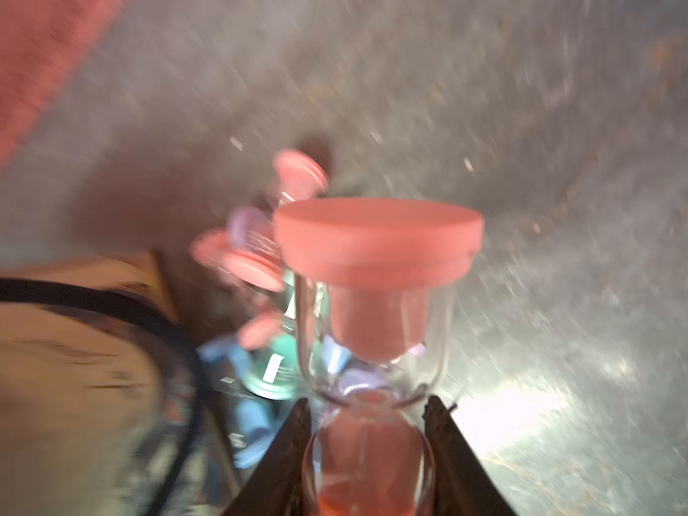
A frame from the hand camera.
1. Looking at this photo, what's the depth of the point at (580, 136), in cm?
18.7cm
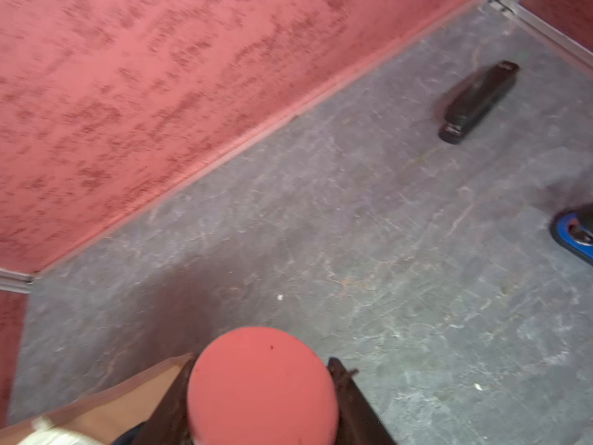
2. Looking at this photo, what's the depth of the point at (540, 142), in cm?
37.0cm
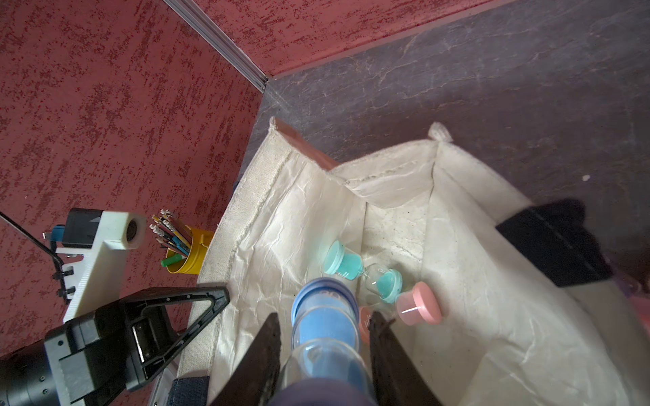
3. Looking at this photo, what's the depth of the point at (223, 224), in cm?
24.2cm
